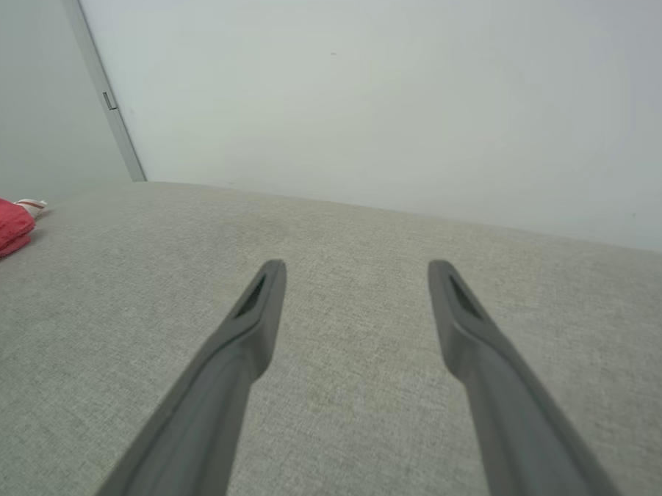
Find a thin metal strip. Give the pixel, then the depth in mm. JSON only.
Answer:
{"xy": [104, 100], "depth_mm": 780}

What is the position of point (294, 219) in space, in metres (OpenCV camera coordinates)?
(-0.039, -0.032, 0.403)

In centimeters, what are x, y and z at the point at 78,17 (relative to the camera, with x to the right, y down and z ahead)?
(-49.1, -44.8, 70.5)

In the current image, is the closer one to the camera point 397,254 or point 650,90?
point 397,254

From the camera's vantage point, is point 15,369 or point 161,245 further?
point 161,245

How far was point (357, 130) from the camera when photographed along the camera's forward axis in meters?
0.55

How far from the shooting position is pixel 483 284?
262 millimetres

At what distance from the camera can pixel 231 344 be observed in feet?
0.26

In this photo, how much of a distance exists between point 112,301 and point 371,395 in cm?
21.9

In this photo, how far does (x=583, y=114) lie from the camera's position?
0.40 metres

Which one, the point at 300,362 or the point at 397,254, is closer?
the point at 300,362

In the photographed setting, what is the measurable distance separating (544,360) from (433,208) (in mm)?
374

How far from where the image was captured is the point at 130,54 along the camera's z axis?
28.03 inches

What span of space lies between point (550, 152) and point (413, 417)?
15.93 inches

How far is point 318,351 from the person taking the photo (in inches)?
8.68

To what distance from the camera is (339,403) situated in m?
0.19

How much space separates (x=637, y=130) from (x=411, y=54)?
0.929 ft

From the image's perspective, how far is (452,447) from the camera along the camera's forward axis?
0.16 metres
